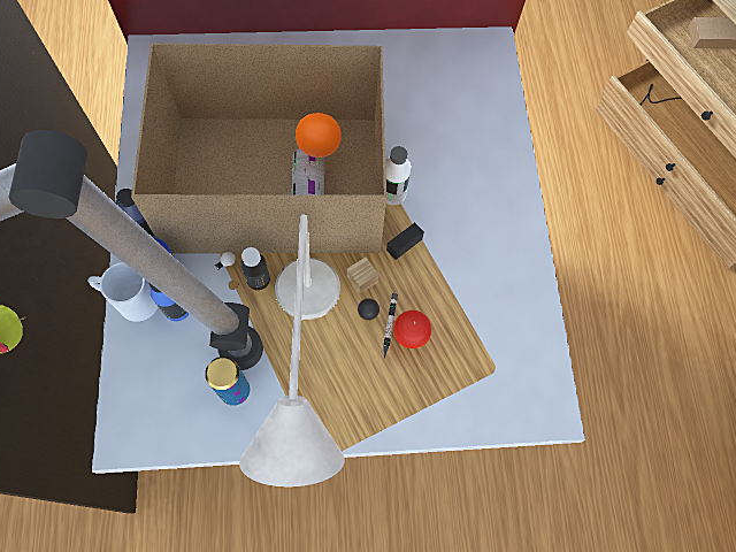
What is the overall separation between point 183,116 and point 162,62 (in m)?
0.164

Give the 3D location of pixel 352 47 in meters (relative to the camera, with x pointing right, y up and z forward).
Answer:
(-0.027, 0.399, 1.189)

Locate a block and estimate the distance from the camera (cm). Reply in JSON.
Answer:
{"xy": [405, 240], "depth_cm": 125.7}

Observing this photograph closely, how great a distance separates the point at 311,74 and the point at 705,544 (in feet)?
5.833

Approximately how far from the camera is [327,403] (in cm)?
117.8

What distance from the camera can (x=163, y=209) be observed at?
1.109 metres

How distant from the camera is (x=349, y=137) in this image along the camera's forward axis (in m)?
1.374

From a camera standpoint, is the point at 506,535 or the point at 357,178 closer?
the point at 357,178

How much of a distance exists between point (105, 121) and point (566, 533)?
6.847ft

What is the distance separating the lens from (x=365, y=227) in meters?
1.181

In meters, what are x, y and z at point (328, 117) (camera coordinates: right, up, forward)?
(-0.072, 0.286, 1.231)

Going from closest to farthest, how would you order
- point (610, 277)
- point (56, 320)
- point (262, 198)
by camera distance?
1. point (262, 198)
2. point (56, 320)
3. point (610, 277)

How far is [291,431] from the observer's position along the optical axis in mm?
923

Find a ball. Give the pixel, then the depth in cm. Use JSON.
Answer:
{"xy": [368, 308], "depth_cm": 120.2}

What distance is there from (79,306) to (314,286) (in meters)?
0.713

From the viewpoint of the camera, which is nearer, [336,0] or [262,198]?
[262,198]

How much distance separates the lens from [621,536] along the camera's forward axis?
6.586 feet

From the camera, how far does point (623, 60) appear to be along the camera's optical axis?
266.2cm

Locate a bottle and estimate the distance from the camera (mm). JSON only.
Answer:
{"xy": [397, 176], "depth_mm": 1224}

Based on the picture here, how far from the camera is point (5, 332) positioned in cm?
107.4
